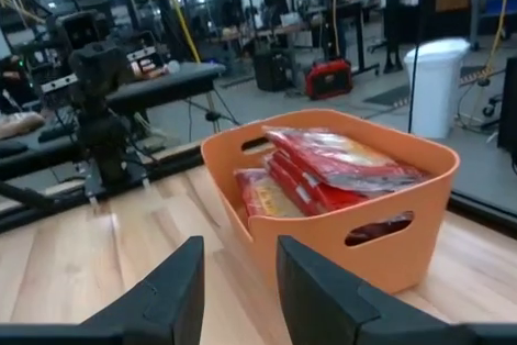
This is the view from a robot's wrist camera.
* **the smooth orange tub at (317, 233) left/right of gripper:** Right
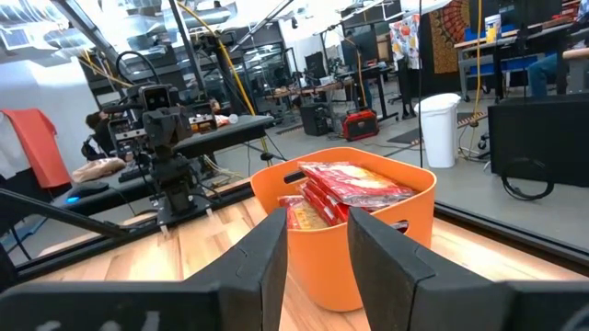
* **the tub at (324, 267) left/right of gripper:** Right
